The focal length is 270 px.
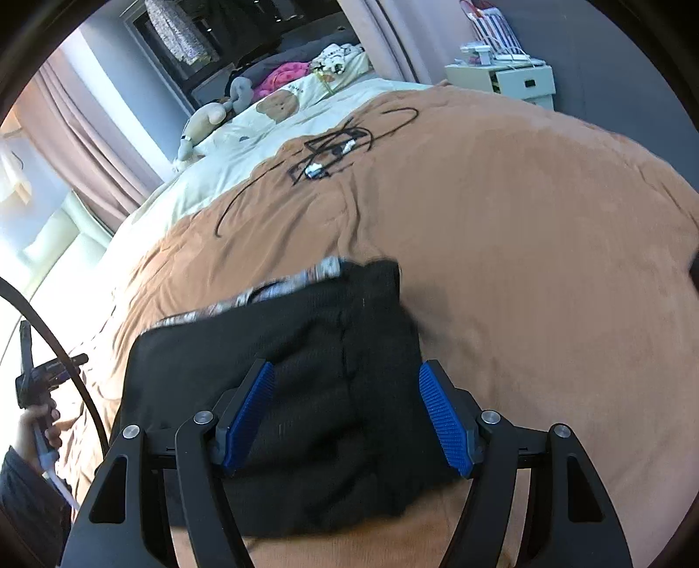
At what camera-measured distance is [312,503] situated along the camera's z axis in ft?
0.401

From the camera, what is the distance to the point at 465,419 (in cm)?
7.1

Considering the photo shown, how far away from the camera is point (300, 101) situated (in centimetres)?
110.7

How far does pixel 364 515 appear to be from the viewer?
114 mm

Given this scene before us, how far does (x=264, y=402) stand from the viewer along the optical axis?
93mm

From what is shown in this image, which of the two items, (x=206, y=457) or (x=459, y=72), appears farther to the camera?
(x=459, y=72)

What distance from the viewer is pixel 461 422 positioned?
70 millimetres

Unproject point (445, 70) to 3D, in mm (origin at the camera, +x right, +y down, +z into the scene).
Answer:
(431, -998, 903)

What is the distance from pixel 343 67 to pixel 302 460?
1500 mm

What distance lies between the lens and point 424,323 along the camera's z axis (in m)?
0.216

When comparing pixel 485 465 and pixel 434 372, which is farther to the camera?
pixel 434 372

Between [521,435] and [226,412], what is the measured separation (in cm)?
8.9

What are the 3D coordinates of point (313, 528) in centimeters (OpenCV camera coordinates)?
(-2.0, 13.3, 11.7)

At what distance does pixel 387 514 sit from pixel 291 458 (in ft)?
0.206

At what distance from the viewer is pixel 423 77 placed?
0.996 m

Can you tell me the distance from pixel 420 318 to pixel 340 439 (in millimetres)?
116

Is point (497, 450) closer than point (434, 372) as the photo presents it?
Yes

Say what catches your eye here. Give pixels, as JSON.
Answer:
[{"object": "soft orange-brown blanket", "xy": [524, 244]}, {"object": "small white bedside cabinet", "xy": [502, 78]}]
